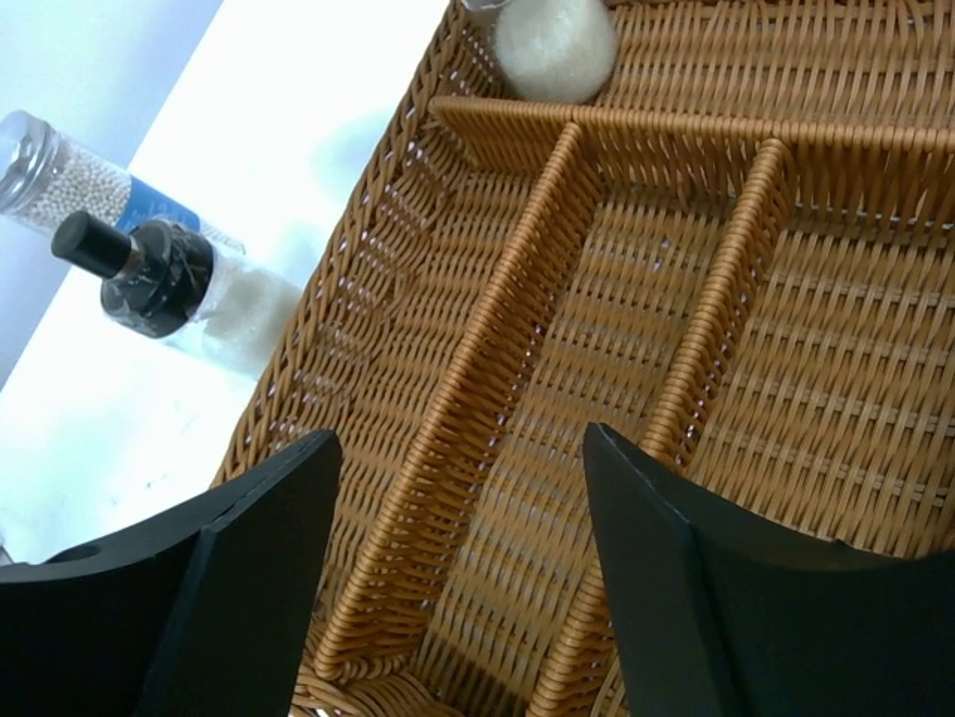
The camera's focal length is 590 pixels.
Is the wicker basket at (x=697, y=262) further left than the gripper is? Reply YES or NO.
NO
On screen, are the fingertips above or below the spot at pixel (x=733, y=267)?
In the image, the fingertips are below the spot at pixel (x=733, y=267).
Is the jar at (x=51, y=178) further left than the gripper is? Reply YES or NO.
YES
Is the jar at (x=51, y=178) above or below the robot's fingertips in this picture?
In the picture, the jar at (x=51, y=178) is above the robot's fingertips.
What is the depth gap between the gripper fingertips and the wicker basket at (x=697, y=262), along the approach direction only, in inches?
Around 5 inches to go.
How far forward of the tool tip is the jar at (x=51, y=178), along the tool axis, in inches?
Estimated 8 inches.
